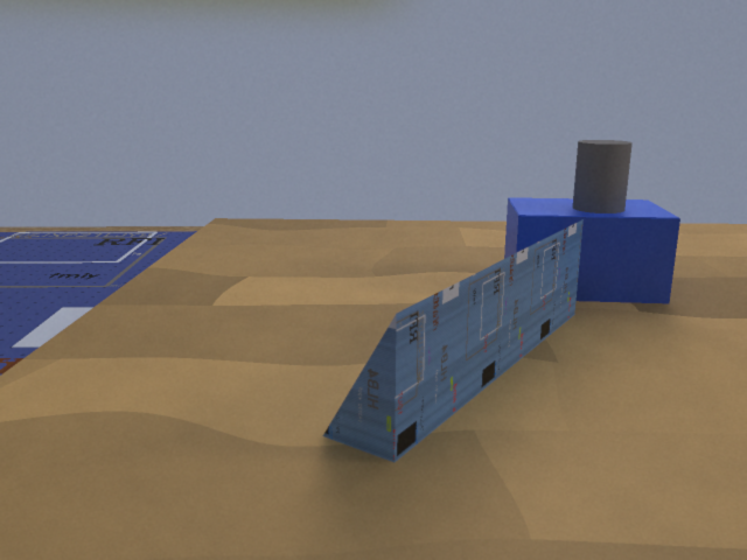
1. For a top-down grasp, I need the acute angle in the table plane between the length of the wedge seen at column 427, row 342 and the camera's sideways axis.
55 deg
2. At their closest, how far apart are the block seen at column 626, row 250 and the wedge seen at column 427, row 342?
0.7 centimeters
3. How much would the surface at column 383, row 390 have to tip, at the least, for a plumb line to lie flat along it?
0 deg
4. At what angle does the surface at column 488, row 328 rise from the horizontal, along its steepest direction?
90 deg
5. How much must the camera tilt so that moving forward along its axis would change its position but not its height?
17 deg
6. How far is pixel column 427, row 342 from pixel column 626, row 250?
16.5 centimeters
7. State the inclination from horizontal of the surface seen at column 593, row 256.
90 deg
